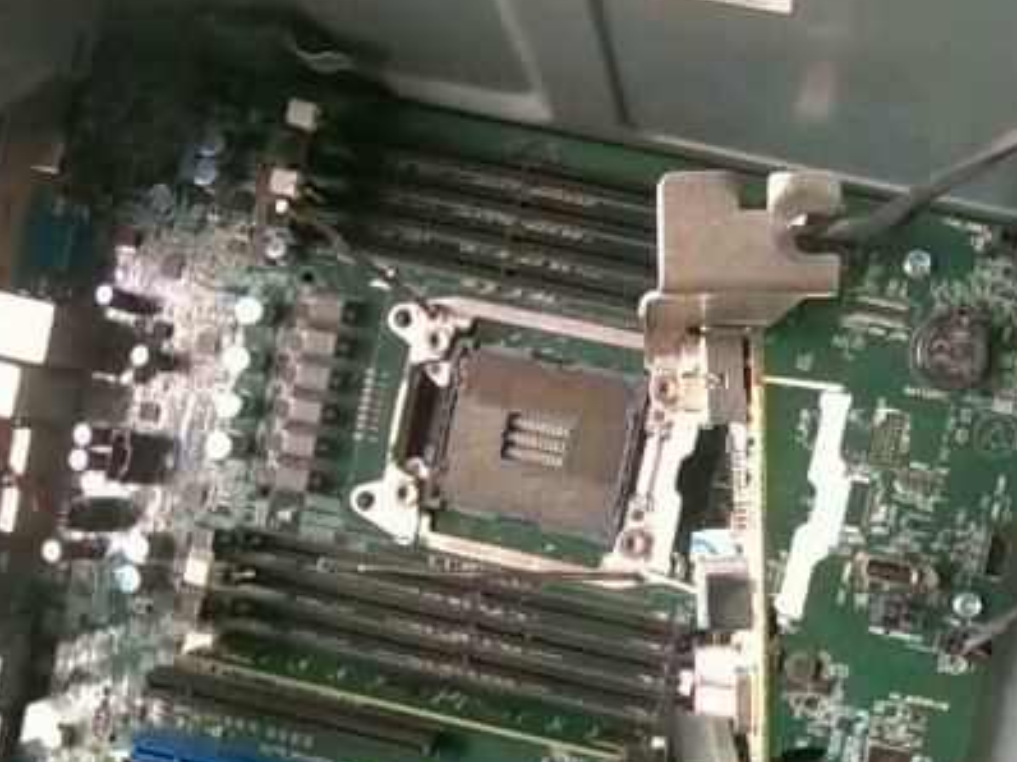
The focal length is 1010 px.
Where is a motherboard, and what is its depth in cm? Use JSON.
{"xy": [417, 533], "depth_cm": 30.2}
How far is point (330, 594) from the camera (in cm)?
30.3
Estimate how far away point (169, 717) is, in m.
0.31
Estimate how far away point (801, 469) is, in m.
0.30
